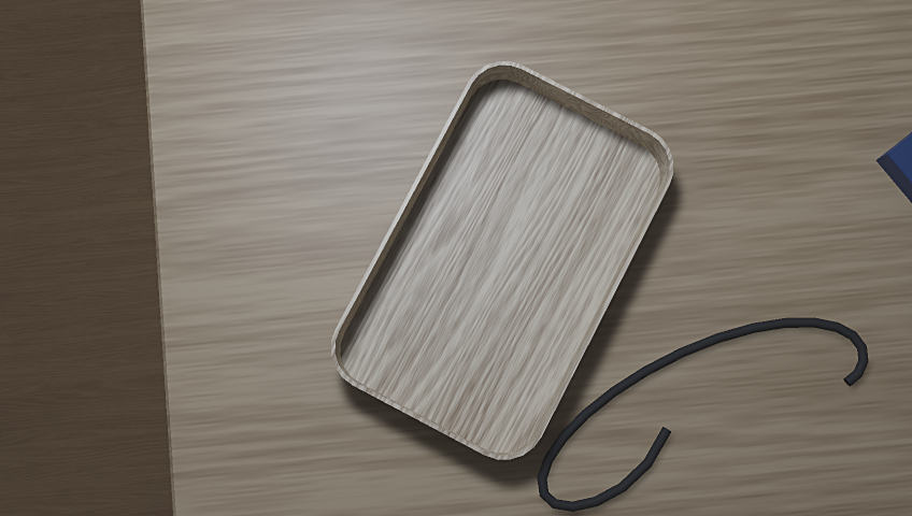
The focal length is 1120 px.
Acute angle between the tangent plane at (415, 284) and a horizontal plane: 0 deg
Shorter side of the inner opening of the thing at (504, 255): 11.1cm
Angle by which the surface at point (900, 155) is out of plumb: 90 deg
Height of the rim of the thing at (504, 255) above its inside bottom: 2.6cm
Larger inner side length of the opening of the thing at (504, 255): 18.0cm
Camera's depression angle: 83 deg
